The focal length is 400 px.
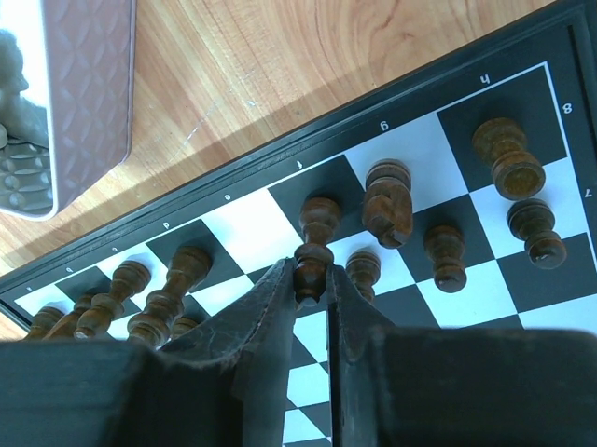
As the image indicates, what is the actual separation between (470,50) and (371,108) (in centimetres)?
3.5

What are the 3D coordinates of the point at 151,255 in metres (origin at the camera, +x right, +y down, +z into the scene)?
(-0.070, 0.015, 0.198)

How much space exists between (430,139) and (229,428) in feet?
0.372

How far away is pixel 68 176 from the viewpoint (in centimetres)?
15.0

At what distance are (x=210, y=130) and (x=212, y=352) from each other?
12.7 centimetres

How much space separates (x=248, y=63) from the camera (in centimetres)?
15.7

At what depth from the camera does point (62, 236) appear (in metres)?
0.232

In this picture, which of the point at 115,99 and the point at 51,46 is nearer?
the point at 51,46

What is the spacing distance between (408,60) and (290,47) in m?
0.044

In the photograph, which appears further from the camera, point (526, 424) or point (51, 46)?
point (51, 46)

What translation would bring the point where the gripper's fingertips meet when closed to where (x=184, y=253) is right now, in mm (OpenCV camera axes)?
(-56, -3, 38)

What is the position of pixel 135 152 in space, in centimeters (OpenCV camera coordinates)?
(-7.5, -3.3, 19.0)

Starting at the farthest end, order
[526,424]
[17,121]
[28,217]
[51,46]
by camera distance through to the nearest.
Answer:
[17,121]
[28,217]
[51,46]
[526,424]

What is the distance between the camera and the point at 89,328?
0.175m

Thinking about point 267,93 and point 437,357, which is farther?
point 267,93

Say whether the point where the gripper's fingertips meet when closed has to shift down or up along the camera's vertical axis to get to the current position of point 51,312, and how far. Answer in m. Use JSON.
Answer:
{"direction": "down", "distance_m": 0.033}

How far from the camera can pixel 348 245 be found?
6.78 inches

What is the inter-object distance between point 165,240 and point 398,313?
115 mm

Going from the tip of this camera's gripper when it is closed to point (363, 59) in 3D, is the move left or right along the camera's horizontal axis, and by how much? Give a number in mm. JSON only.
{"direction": "right", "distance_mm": 20}

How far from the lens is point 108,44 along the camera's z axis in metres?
0.144

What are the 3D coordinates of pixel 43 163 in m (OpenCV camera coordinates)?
(-0.114, -0.027, 0.186)

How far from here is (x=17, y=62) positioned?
6.80 inches

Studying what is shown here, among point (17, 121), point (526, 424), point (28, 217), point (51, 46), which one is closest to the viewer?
point (526, 424)

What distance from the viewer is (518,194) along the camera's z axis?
0.368 feet

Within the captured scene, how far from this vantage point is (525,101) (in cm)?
12.6

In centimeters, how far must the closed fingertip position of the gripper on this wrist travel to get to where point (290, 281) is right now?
1.8

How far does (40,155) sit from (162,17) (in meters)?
0.089
